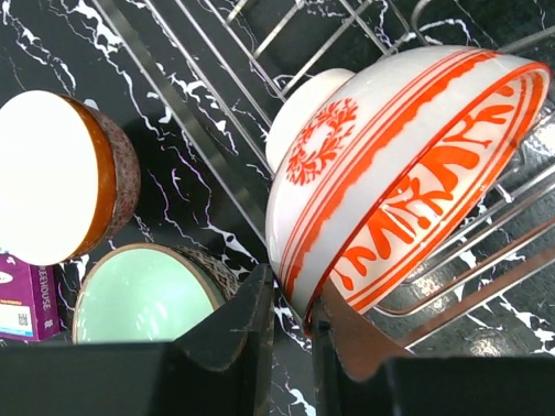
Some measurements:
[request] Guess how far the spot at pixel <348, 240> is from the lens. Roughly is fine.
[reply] ~11 cm
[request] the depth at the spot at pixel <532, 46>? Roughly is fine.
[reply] ~22 cm
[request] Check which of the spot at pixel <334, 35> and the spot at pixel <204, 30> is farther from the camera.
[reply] The spot at pixel <204, 30>
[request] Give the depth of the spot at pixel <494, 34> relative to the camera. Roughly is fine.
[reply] ~23 cm
